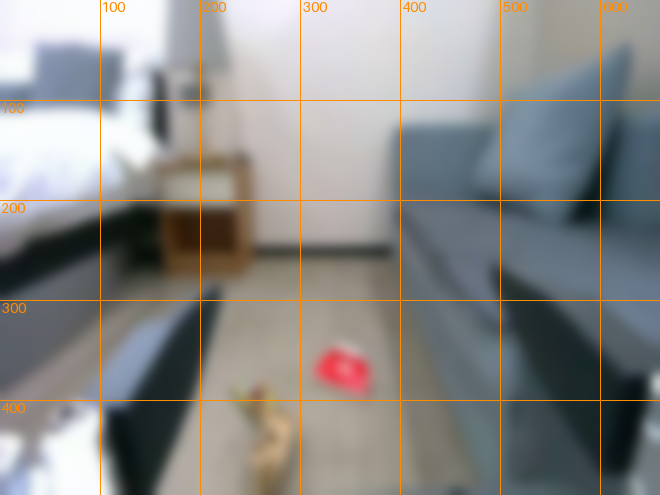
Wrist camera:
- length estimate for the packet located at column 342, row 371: 15 cm
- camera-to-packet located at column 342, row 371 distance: 95 cm
